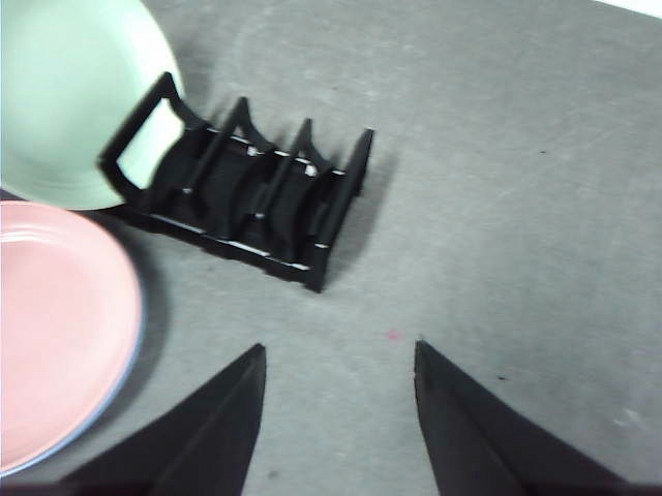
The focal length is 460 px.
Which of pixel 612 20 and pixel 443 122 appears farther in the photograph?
pixel 612 20

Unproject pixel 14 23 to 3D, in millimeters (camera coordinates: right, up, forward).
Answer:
(-241, 166, 343)

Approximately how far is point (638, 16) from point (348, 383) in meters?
0.613

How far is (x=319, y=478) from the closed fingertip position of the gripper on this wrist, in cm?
23.9

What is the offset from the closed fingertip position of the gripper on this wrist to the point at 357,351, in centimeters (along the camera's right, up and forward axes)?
(1.3, -5.4, 24.4)

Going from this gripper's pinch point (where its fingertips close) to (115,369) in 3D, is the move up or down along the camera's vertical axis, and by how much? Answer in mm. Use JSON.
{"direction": "down", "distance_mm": 57}

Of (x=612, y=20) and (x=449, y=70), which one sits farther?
(x=612, y=20)

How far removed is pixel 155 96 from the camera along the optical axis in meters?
0.378

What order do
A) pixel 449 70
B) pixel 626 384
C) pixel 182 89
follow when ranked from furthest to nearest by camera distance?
pixel 449 70 > pixel 182 89 > pixel 626 384

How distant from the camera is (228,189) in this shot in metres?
0.405

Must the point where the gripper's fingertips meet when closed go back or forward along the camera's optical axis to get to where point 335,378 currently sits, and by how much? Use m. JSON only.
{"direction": "forward", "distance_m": 0.233}

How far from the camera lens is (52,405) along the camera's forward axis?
0.324m

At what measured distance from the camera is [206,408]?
0.285ft

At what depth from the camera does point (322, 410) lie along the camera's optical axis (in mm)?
344

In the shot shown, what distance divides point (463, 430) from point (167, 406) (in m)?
0.303

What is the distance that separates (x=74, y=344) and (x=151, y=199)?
124 millimetres

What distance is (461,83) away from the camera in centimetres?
51.8

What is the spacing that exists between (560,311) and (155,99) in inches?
14.90

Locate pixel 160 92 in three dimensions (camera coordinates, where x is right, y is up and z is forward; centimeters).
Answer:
(-14.6, 12.6, 38.3)

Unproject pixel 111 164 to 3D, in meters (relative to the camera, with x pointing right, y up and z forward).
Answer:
(-0.169, 0.061, 0.348)

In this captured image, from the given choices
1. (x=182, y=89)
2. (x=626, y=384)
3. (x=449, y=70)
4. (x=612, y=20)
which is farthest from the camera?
(x=612, y=20)

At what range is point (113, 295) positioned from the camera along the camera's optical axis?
14.03 inches

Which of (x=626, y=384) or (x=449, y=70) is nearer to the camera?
(x=626, y=384)

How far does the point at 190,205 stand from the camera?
344mm

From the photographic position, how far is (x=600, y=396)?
1.202 feet

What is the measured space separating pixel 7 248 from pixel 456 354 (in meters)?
0.367

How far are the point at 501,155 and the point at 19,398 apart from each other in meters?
0.459
